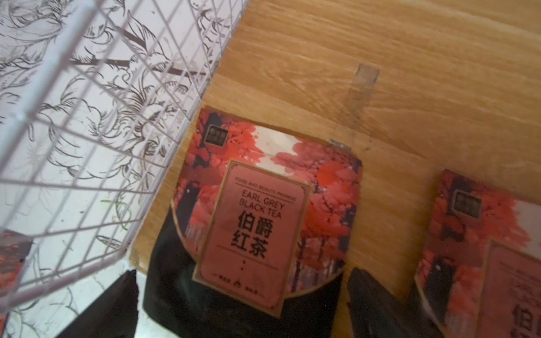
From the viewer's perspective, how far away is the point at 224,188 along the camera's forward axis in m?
0.109

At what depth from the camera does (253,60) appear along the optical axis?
0.123 m

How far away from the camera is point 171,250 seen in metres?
0.106

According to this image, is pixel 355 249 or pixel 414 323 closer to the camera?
pixel 414 323

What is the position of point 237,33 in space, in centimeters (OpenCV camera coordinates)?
(-1.8, -6.9, 12.5)

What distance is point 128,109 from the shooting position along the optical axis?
0.130 meters

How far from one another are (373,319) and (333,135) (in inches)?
2.68

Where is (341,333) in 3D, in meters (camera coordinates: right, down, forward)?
(0.028, 0.061, 0.108)

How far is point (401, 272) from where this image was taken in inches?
4.34

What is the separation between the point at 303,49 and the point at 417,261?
0.342 ft

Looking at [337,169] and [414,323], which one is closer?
[414,323]

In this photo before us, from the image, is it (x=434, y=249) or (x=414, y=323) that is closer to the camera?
(x=414, y=323)

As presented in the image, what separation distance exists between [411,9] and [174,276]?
17.1cm

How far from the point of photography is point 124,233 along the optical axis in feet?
0.400

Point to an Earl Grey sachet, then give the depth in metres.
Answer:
(259, 221), 0.108 metres

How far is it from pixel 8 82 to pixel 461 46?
0.845 ft

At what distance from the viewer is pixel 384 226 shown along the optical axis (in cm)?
11.3

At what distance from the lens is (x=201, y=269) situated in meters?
0.105
